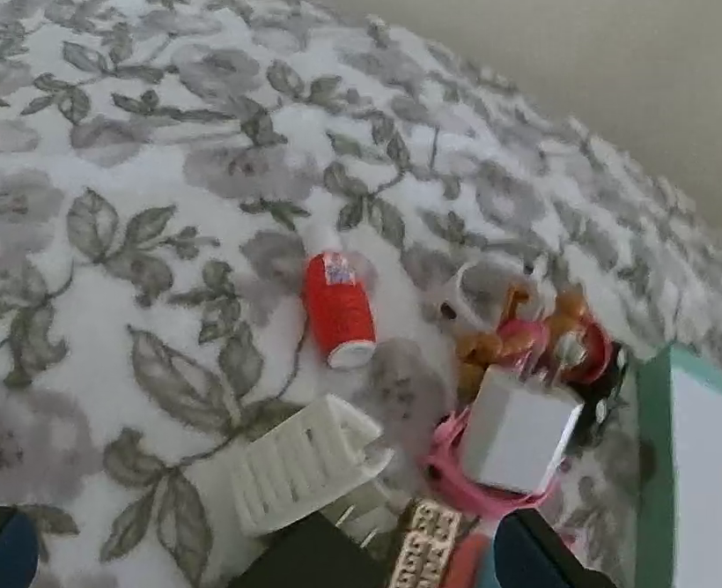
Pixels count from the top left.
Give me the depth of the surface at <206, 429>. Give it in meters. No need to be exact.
0.20 m
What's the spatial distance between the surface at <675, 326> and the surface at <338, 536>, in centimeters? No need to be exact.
30 cm
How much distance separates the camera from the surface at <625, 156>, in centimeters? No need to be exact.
47 cm
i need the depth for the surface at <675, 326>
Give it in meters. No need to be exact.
0.35 m
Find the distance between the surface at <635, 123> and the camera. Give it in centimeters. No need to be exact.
50 cm
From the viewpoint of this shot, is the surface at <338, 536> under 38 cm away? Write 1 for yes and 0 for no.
1
